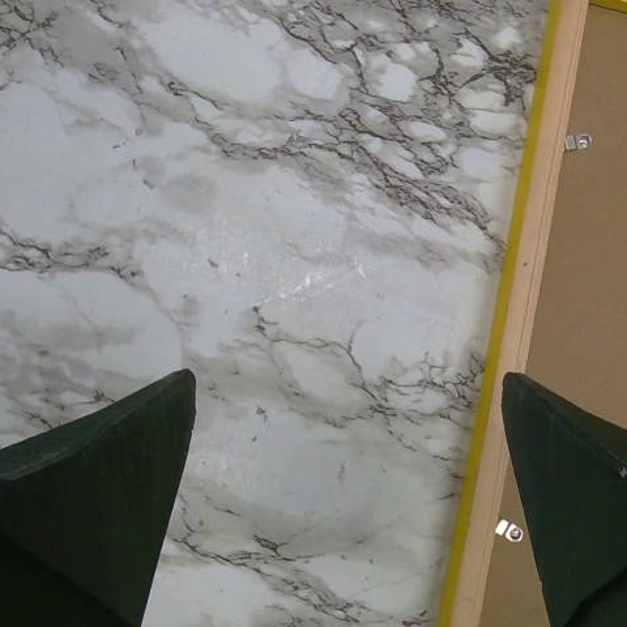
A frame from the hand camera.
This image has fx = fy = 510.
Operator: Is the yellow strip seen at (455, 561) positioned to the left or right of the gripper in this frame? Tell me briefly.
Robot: Right.
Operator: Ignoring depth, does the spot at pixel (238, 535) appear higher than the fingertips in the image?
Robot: No.
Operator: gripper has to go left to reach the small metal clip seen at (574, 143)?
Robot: no
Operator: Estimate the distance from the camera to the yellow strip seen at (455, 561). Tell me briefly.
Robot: Close to 264 millimetres.
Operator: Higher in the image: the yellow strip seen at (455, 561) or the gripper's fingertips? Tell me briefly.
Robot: In the image, the gripper's fingertips appear higher than the yellow strip seen at (455, 561).
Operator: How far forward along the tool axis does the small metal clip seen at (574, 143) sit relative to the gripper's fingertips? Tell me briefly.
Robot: 169 millimetres forward.
